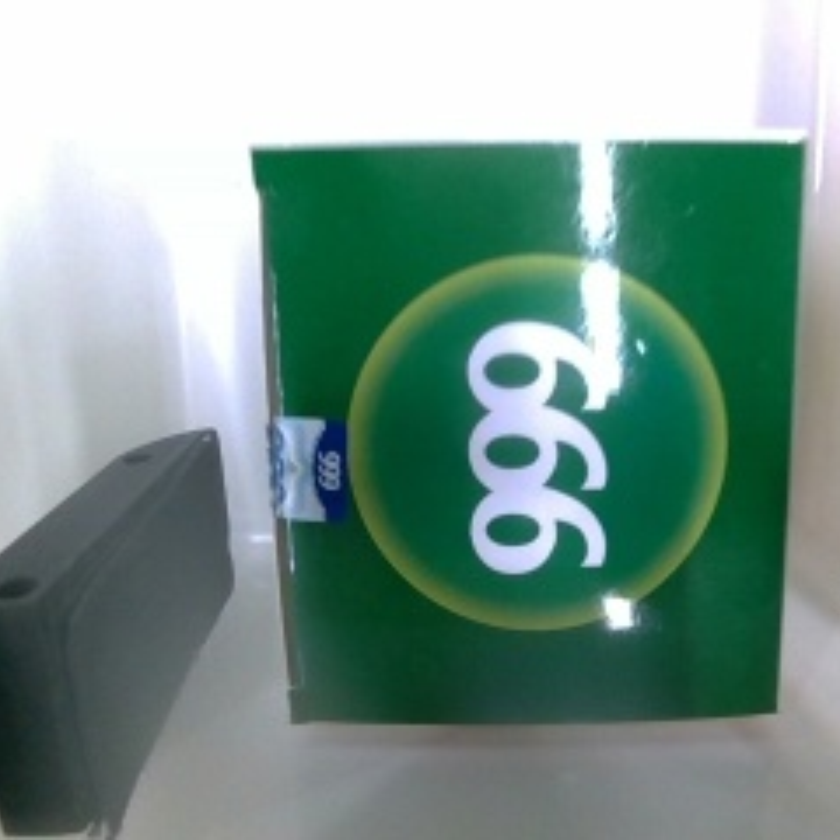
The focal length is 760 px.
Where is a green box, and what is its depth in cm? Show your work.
Pixel: (533, 288)
Edge pixels: (529, 146), (542, 720)
Apparent span = √((542 − 529)² + (720 − 146)²) = 574 px
Physical span ≈ 7.8 cm
Distance from the camera = focal length × physical span ÷ apparent span = 760 × 7.8 ÷ 574 = 10.3 cm
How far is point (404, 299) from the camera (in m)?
0.104
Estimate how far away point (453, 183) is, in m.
0.101
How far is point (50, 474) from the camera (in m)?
0.197
